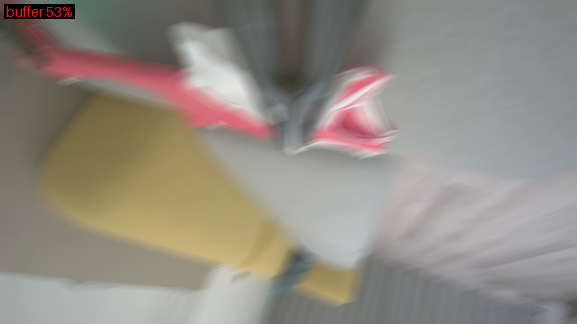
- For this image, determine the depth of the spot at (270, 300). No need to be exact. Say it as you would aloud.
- Three hundred forty-six centimetres.
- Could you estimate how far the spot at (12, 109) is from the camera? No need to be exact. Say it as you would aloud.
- Sixty-five centimetres.
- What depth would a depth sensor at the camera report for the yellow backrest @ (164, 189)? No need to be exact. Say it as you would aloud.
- Eighty centimetres.
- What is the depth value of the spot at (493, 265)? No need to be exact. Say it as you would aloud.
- One hundred ninety-nine centimetres.
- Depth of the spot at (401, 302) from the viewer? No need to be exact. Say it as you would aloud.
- Three hundred twenty-four centimetres.
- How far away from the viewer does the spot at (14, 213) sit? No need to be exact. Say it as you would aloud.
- Seventy centimetres.
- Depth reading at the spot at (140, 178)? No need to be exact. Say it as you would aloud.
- Seventy-one centimetres.
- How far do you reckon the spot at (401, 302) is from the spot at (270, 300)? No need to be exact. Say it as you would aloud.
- One hundred sixty-six centimetres.
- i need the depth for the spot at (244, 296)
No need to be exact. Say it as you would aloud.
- Two hundred fifty-six centimetres.
